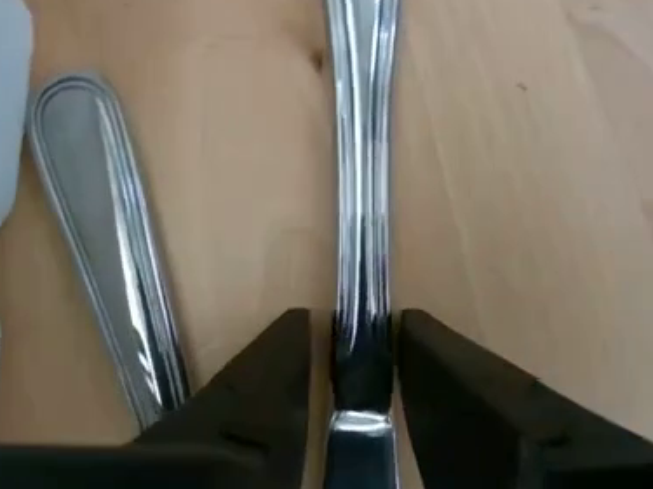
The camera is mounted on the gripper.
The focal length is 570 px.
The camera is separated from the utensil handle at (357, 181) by 94 millimetres.
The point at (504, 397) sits 70 millimetres from the camera.
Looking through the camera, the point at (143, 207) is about 92 millimetres away.
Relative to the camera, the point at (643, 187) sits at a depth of 95 millimetres.
